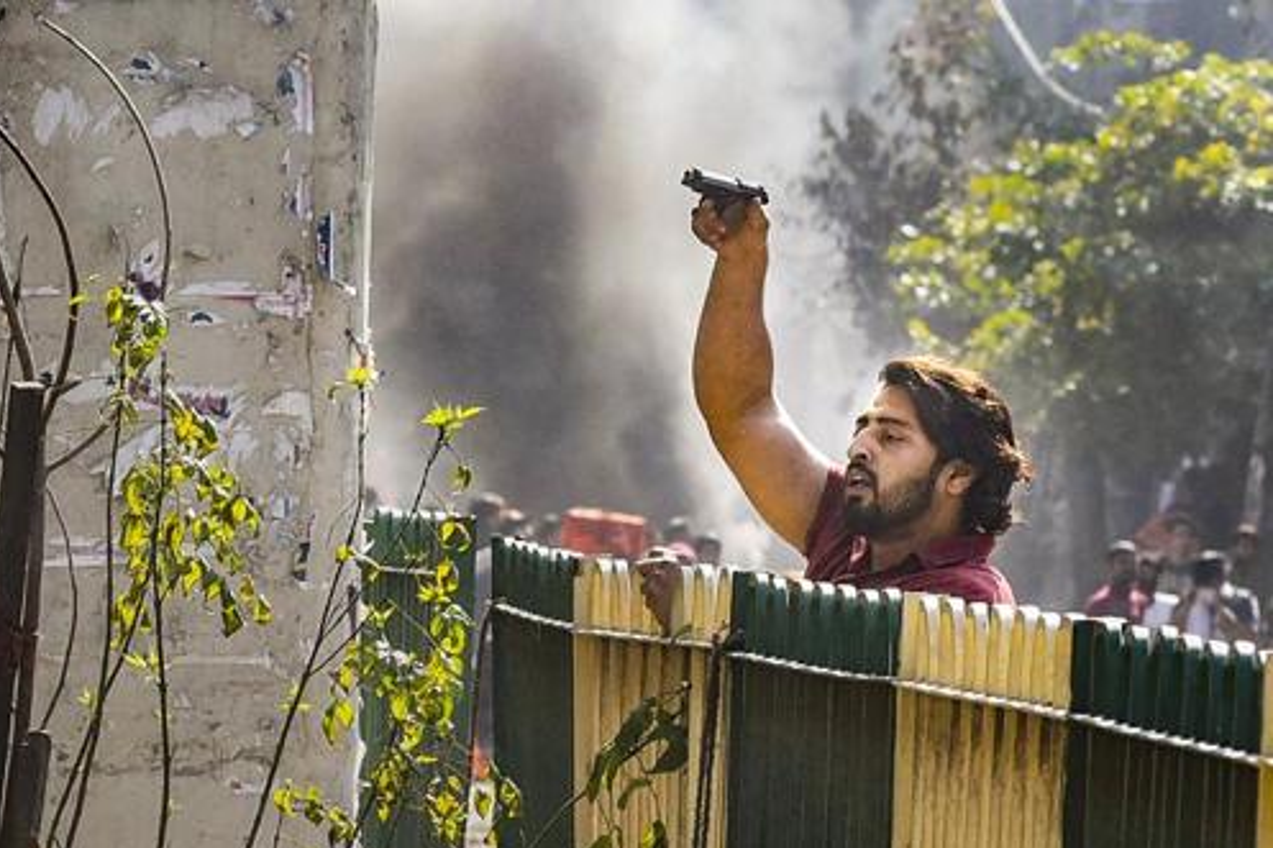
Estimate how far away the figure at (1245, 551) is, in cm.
3831.2
